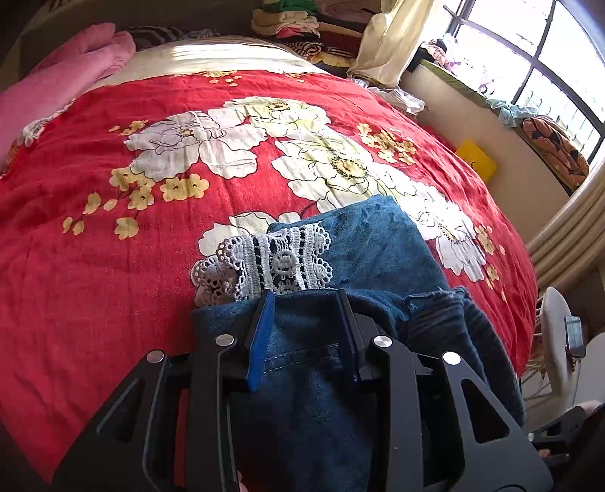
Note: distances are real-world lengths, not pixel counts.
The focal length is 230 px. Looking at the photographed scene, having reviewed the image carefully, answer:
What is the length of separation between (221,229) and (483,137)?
1659mm

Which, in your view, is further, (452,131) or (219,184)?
(452,131)

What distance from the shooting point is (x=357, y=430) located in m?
0.071

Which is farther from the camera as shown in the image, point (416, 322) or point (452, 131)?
point (452, 131)

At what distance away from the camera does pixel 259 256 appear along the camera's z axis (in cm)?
11.5

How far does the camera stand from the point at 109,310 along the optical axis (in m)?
0.109

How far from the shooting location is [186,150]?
0.202m

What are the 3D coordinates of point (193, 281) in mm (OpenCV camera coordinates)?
(-71, 26, 138)

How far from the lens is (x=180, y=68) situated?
438 millimetres

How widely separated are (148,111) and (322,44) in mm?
1495

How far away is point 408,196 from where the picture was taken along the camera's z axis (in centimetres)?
25.1

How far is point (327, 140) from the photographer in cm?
28.1

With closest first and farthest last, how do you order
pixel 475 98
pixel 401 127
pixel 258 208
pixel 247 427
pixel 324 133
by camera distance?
1. pixel 247 427
2. pixel 258 208
3. pixel 324 133
4. pixel 401 127
5. pixel 475 98

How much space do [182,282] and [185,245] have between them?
2.9 cm

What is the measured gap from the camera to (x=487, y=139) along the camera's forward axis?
40.80 inches

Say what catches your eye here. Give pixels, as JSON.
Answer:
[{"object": "window", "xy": [548, 56]}, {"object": "red bedspread", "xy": [94, 264]}, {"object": "pink quilt", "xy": [64, 87]}, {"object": "white lace cuff", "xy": [264, 264]}]

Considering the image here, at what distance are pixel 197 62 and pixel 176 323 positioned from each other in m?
0.736

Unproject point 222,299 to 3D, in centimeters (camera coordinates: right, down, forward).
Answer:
(-3.8, 2.7, 10.5)
